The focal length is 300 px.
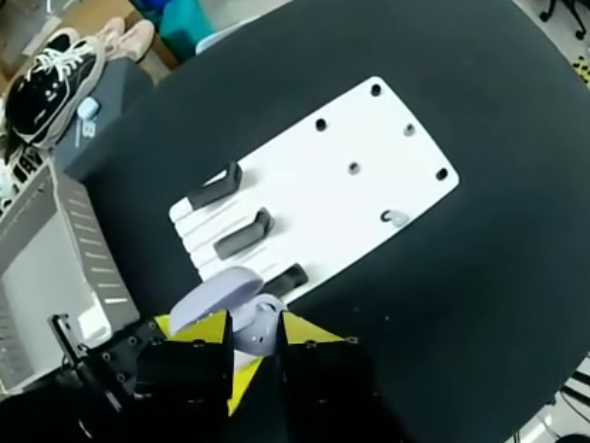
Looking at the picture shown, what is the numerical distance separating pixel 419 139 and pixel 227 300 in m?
0.282

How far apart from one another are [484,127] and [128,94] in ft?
2.184

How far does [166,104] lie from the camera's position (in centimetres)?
35.8

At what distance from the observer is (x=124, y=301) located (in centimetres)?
30.9

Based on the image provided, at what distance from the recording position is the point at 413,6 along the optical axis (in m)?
0.336

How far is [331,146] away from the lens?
317 millimetres

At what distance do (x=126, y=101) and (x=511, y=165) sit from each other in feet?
2.301

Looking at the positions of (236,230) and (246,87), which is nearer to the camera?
(236,230)

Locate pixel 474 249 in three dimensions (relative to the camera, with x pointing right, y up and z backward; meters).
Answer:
(0.204, -0.034, -0.295)

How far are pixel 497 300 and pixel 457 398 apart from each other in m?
0.124

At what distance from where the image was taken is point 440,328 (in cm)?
29.0

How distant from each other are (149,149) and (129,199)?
0.234 ft

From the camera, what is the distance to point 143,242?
33.7 cm

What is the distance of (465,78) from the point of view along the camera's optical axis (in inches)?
12.44

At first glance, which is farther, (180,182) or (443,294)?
(180,182)

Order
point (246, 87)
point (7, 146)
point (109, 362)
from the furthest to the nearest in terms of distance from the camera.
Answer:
point (7, 146), point (246, 87), point (109, 362)

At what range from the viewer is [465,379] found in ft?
0.910

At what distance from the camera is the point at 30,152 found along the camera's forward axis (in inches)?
21.77

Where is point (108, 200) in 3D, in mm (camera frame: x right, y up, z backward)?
(-253, 25, -350)

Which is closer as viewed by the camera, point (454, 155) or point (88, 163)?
point (454, 155)

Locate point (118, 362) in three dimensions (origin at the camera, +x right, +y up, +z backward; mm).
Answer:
(-91, -79, -127)

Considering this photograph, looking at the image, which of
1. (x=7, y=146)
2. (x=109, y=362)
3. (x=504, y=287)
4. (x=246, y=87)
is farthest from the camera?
(x=7, y=146)

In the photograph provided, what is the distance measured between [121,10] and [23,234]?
0.846m
